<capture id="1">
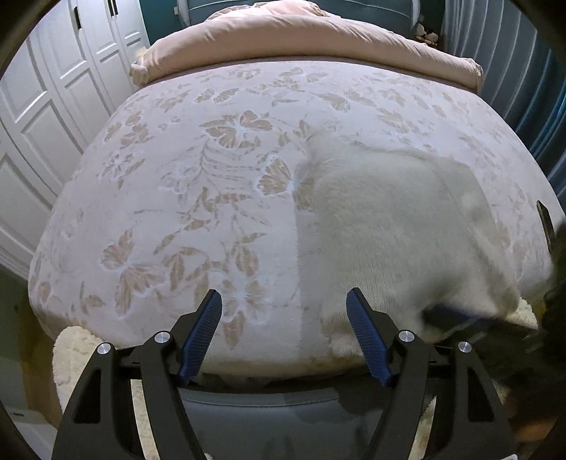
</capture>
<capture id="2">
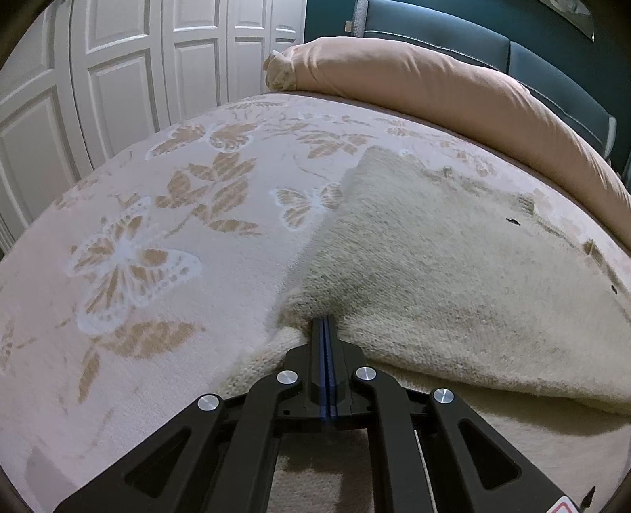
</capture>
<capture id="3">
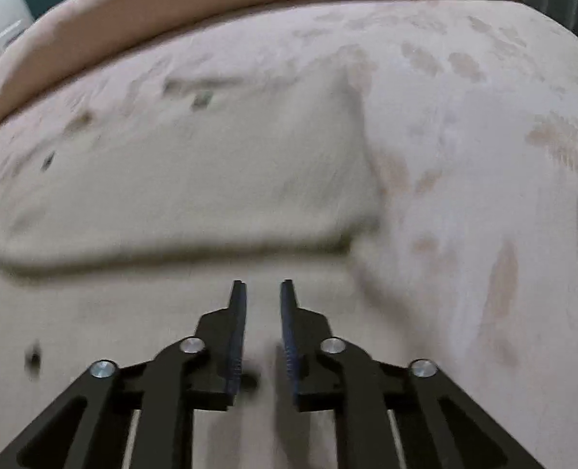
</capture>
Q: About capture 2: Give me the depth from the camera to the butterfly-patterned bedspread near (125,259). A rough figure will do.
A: 13 centimetres
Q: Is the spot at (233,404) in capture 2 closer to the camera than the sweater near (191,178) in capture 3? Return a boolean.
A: true
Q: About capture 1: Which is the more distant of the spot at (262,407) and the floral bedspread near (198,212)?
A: the floral bedspread near (198,212)
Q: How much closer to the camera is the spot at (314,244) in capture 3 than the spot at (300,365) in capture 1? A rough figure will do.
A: 3 centimetres
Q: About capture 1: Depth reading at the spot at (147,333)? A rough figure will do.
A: 20 centimetres
